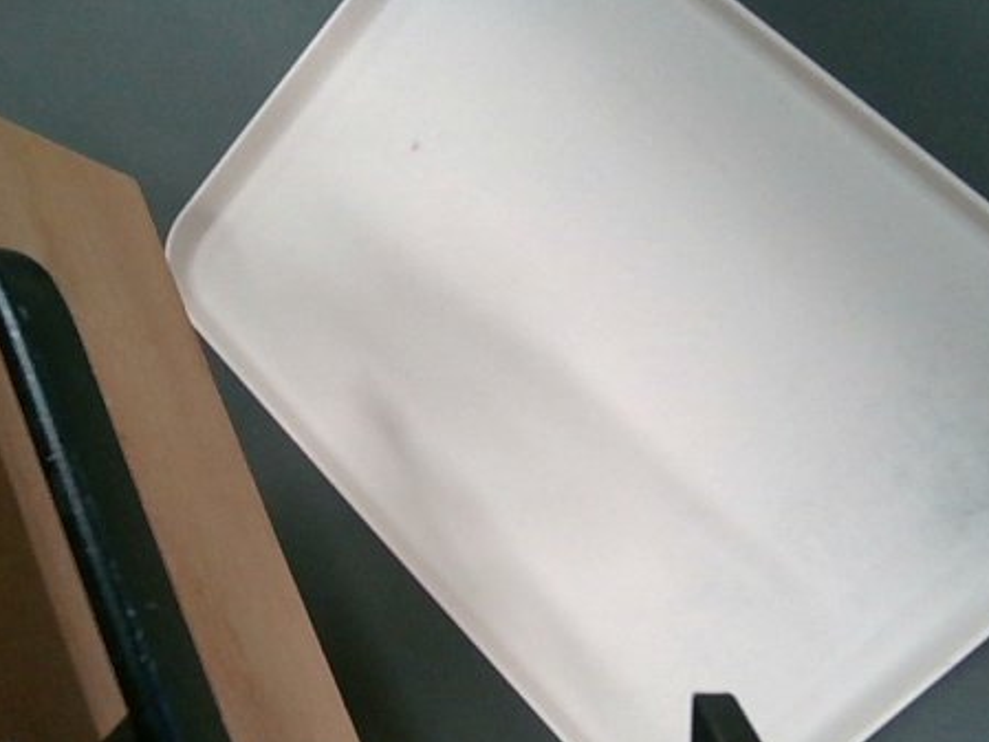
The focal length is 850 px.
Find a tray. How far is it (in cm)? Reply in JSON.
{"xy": [694, 395], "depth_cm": 36.3}
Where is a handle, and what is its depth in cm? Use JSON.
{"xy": [102, 549], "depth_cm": 11.8}
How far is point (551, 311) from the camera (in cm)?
38.1
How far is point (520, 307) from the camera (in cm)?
38.5
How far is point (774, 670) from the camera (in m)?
0.352
